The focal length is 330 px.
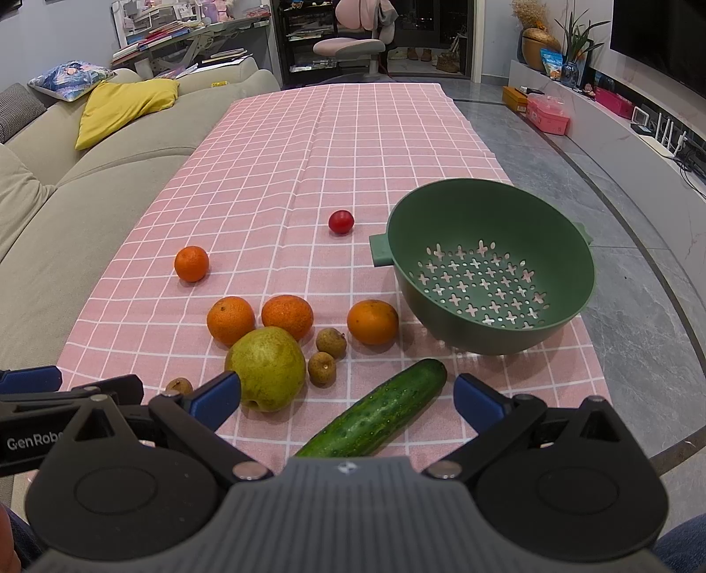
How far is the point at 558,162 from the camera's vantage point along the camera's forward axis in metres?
1.329

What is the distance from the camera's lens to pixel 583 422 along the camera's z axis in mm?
67

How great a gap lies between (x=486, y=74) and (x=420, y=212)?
9.586ft

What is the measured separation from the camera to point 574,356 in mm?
270

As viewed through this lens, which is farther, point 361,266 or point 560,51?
point 560,51

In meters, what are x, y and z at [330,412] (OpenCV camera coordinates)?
(-0.016, 0.095, 0.261)

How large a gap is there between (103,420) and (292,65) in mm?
2972

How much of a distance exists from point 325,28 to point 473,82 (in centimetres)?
135.3

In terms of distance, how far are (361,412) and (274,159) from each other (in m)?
0.495

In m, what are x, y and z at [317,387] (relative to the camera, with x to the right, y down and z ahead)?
(-0.027, 0.077, 0.277)

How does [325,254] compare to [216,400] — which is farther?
[325,254]

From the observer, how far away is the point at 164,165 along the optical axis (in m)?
0.644

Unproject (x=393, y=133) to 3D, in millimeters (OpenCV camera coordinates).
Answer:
(87, -328, 601)

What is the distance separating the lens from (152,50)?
3.826ft

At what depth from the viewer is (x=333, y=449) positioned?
20.6cm

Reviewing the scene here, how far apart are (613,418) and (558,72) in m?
2.463

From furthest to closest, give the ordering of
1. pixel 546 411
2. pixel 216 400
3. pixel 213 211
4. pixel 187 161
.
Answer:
pixel 187 161 > pixel 213 211 > pixel 216 400 > pixel 546 411

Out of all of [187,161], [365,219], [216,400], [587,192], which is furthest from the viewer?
[587,192]

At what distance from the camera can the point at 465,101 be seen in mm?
1916

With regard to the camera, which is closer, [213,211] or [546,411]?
[546,411]

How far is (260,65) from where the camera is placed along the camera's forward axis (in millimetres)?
2177

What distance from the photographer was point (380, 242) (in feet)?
0.872

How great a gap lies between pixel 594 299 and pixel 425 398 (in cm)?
88.4
